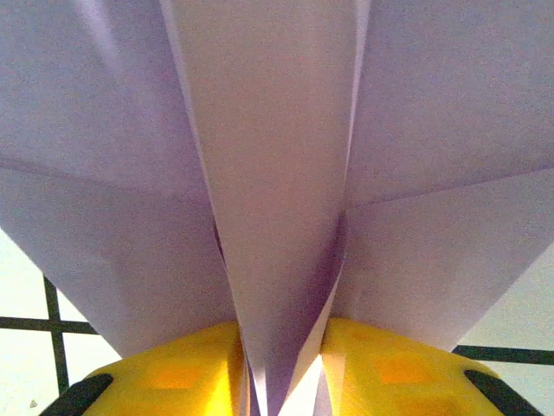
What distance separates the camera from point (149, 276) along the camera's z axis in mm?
84

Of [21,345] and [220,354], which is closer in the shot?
[220,354]

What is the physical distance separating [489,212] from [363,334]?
40mm

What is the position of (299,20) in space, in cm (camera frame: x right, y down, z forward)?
(0.4, -3.5, 6.3)

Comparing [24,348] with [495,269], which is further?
[24,348]

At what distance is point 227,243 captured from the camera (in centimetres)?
7.9

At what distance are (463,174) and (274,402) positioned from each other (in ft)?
0.243

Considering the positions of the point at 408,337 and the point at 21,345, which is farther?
the point at 21,345

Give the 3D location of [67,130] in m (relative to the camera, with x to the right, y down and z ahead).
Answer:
(-0.050, -0.019, 0.081)

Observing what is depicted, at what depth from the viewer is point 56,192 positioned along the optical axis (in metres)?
0.084

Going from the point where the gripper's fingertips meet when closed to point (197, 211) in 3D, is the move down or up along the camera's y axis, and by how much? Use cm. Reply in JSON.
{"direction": "up", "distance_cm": 3.4}

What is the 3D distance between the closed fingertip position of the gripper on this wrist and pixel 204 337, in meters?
0.024

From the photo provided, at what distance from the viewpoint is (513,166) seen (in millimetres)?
75

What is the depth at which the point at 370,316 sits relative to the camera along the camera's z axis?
0.268ft

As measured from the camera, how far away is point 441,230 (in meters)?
0.078

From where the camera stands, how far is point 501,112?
0.072 metres

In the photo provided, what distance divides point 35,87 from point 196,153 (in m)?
0.040

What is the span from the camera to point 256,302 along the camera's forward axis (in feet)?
0.268

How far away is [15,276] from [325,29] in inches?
4.39

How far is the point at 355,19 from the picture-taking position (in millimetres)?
65

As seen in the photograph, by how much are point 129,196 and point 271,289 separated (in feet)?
0.136

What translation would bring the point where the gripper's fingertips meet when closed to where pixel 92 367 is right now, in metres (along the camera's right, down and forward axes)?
(-0.060, 0.014, 0.012)

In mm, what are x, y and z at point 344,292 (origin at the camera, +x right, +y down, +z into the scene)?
(16, 19, 81)

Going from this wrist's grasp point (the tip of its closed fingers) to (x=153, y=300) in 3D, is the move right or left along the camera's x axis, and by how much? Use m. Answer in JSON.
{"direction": "left", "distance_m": 0.033}

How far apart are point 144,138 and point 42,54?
0.091 feet
